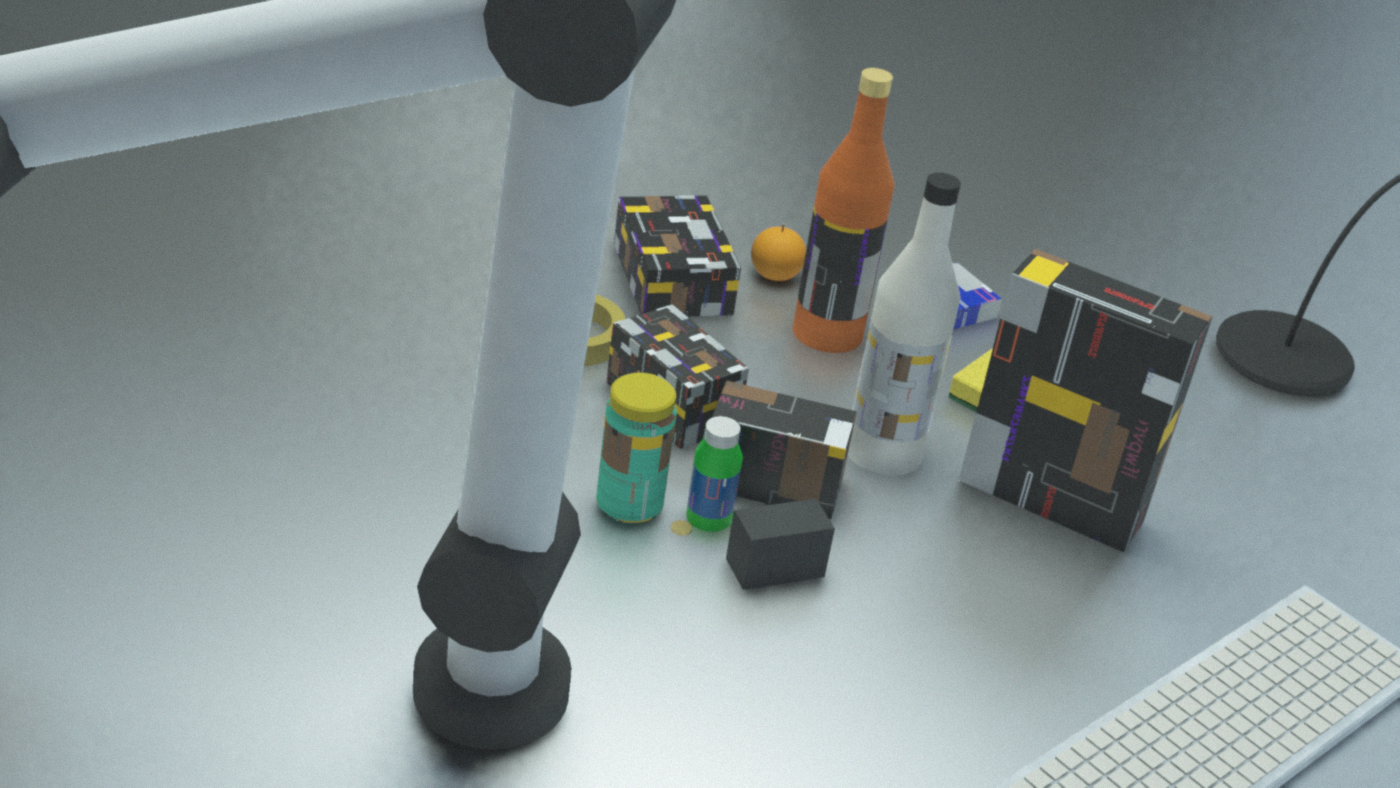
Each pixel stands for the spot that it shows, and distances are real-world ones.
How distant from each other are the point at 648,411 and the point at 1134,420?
1.424 feet

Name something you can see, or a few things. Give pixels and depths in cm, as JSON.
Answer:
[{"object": "block", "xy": [779, 543], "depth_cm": 156.7}]

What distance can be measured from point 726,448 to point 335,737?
0.424m

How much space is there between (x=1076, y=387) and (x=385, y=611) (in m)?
0.639

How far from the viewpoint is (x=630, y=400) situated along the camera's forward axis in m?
1.573

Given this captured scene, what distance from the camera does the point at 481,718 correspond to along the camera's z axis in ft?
4.530

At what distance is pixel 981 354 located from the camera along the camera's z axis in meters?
1.939

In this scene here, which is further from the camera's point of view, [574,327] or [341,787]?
[341,787]

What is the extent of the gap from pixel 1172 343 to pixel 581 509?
1.773 feet

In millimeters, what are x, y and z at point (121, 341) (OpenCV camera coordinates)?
(-563, -51, 1774)

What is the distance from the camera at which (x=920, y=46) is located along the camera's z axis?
256.8 centimetres

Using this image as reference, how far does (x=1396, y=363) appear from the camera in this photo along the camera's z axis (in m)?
2.025

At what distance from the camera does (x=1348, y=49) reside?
2.747m

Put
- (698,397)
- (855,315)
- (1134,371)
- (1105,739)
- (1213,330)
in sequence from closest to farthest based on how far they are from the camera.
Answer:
(1105,739)
(1134,371)
(698,397)
(855,315)
(1213,330)

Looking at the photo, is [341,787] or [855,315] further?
[855,315]

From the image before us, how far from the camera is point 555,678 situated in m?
1.423

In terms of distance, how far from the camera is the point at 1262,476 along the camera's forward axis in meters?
1.818

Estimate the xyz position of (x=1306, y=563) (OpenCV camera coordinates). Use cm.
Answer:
(57.0, 15.9, 171.2)
